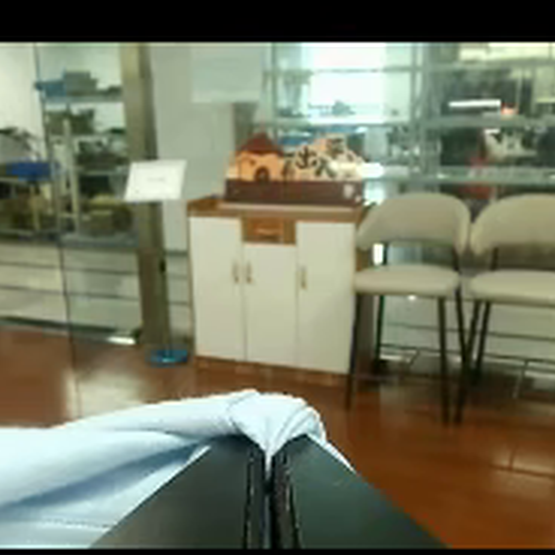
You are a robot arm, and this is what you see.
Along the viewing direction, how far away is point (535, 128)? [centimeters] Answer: 305.9 cm
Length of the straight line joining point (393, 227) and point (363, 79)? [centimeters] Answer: 68.0 cm
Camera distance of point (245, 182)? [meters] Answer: 3.504 m
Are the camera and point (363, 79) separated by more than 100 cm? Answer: yes
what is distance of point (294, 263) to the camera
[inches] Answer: 135.5 in
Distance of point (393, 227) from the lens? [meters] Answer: 3.189 m
